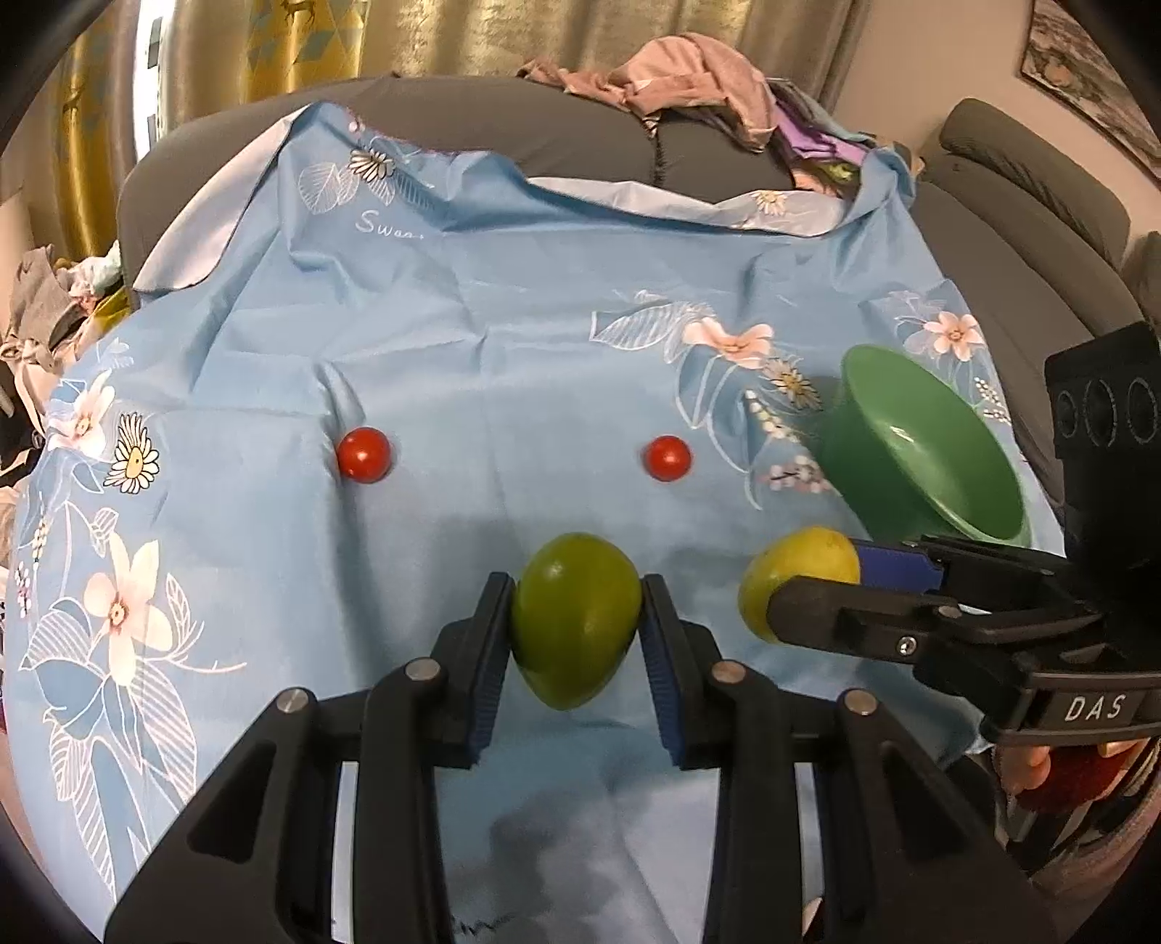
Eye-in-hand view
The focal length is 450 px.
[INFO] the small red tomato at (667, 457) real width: 3 cm
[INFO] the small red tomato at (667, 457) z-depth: 26 cm
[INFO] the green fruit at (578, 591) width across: 3 cm
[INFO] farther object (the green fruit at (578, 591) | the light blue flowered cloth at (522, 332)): the light blue flowered cloth
